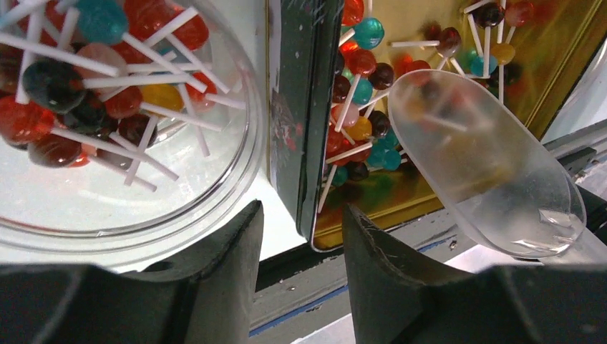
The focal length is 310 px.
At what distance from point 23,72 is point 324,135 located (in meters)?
0.088

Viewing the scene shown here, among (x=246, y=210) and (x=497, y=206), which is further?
(x=497, y=206)

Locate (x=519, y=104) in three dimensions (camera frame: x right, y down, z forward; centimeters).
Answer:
(14.7, -4.7, 20.9)

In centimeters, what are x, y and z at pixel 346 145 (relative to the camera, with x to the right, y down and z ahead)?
(2.4, -1.6, 18.0)

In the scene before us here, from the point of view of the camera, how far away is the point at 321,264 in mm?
268

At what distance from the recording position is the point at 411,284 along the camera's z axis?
52 mm

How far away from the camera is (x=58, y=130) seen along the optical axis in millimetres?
96

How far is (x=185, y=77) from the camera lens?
109 millimetres

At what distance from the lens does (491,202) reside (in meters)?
0.160

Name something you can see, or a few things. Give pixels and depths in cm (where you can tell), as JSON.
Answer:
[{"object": "lollipop tin", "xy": [300, 86], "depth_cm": 11.2}, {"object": "clear jar", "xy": [142, 215]}]

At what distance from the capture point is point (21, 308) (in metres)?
0.031

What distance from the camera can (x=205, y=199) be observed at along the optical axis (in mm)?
174

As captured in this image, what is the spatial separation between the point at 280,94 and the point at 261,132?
1.46 inches

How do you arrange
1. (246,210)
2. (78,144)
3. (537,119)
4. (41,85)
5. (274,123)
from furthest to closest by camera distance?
(537,119), (274,123), (246,210), (78,144), (41,85)

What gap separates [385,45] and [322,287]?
0.718 feet

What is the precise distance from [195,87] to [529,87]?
0.210 metres

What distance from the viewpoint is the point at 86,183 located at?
0.139 meters

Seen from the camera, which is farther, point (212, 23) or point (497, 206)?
point (497, 206)
